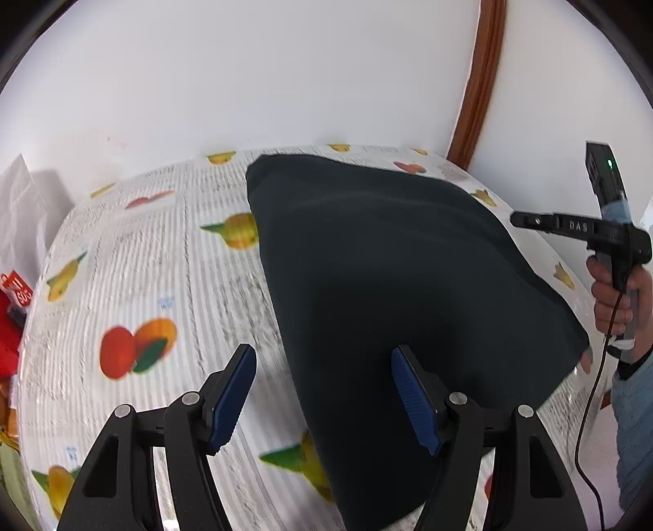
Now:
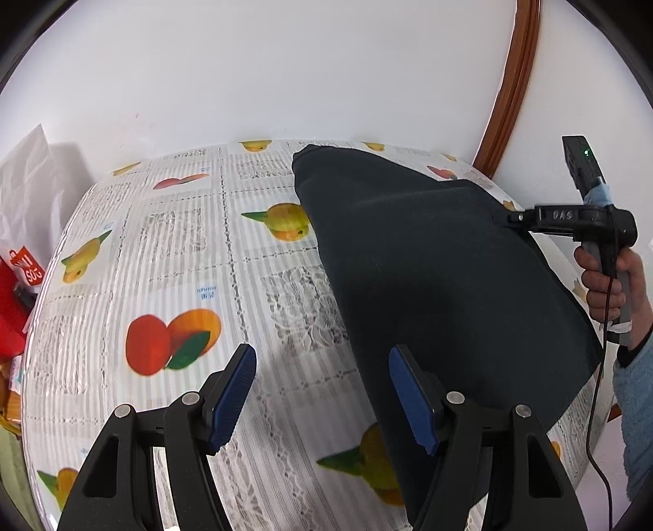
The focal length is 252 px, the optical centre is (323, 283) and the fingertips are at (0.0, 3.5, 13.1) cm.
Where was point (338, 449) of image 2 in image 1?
[279, 445]
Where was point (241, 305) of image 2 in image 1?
[194, 312]
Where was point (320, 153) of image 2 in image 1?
[272, 162]
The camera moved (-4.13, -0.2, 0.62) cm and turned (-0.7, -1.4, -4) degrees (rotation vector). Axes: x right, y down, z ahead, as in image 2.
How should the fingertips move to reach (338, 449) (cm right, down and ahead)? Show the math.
Same point in image 1: (279, 445)
Lens distortion: too large to triangulate
Depth ≈ 13.1 cm
Right of the camera ≈ 0.9 cm
Down from the camera ≈ 10.2 cm
Offset = (right, down, depth) - fingertips = (0.9, 10.2, 13.1) - (0.0, 3.5, 13.1) = (0.9, 6.7, 0.0) cm
Between the fingers? no
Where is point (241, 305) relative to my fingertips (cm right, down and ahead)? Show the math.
Same point in image 1: (194, 312)
Lens distortion: too large to triangulate
Depth ≈ 18.9 cm
Right of the camera ≈ -6.4 cm
Down from the camera ≈ 1.7 cm
Offset = (right, down, depth) - fingertips = (-6.4, 1.7, 18.9) - (0.0, 3.5, 13.1) = (-6.4, -1.8, 5.8) cm
Between the fingers? no
